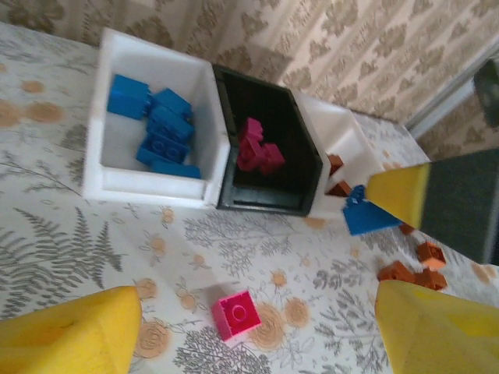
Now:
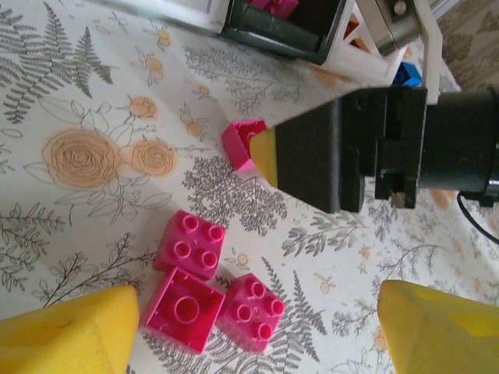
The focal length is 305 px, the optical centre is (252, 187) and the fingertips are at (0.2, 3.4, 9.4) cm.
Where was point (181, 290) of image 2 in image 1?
out of view
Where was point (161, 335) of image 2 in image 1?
out of view
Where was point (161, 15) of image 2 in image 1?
[165, 204]
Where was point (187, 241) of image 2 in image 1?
out of view
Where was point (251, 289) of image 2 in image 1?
out of view
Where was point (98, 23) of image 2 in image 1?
[115, 215]
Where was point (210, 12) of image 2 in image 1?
[204, 199]
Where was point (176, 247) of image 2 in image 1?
out of view
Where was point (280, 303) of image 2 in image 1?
out of view
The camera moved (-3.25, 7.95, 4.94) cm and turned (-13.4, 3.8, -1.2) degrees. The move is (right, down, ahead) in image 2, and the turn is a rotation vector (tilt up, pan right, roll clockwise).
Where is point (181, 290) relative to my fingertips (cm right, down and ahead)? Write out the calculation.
In image 1: out of view, so can't triangulate
Estimated depth ≈ 15.6 cm
Right of the camera = (x - centre x) × depth / focal length = (181 - 252) × 15.6 / 305 = -3.6 cm
Down from the camera = (y - centre y) × depth / focal length = (290 - 187) × 15.6 / 305 = 5.3 cm
From the fingertips = (right, down, depth) - fingertips = (-3.6, 5.3, 15.6) - (0.2, 3.4, 9.4) = (-3.8, 1.9, 6.2) cm
Would the fingertips close on that exact spot? no
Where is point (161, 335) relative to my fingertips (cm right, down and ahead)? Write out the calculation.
In image 1: out of view, so can't triangulate
Estimated depth ≈ 14.1 cm
Right of the camera = (x - centre x) × depth / focal length = (161 - 252) × 14.1 / 305 = -4.2 cm
Down from the camera = (y - centre y) × depth / focal length = (335 - 187) × 14.1 / 305 = 6.8 cm
From the fingertips = (right, down, depth) - fingertips = (-4.2, 6.8, 14.1) - (0.2, 3.4, 9.4) = (-4.4, 3.4, 4.7) cm
Would the fingertips close on that exact spot? no
